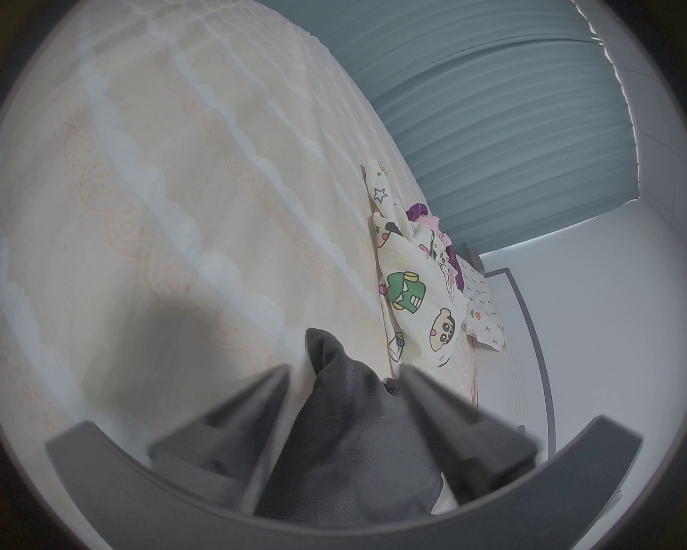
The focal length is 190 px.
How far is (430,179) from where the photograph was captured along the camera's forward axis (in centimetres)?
129.9

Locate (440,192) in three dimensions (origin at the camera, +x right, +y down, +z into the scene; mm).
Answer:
(800, -680, 1340)

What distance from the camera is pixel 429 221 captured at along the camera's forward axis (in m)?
0.379

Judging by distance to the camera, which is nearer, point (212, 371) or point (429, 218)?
point (212, 371)

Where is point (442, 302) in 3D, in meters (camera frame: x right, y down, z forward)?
(0.113, 0.031, 0.195)

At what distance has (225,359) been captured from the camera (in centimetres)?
6.9

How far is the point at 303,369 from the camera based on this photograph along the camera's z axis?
10.1 cm

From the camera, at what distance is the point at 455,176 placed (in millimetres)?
1212

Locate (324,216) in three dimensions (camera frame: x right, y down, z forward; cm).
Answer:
(-1.6, -5.0, 15.4)

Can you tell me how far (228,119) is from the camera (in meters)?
0.092

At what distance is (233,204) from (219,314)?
59 millimetres

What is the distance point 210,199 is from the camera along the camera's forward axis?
7.9 cm

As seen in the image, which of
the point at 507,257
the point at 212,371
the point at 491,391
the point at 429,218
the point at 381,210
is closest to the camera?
the point at 212,371

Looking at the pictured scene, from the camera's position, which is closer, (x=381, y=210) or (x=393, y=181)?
(x=381, y=210)

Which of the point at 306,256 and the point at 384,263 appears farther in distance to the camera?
the point at 384,263

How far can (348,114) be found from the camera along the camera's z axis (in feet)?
1.048

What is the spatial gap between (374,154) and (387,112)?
45.19 inches

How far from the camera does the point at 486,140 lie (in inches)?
37.05

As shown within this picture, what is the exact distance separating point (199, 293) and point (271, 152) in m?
0.115

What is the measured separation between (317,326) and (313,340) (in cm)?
1.1

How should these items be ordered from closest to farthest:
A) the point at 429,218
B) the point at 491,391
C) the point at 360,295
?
the point at 360,295
the point at 429,218
the point at 491,391

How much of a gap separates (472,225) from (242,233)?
1878 millimetres

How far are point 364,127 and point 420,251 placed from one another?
38.7cm
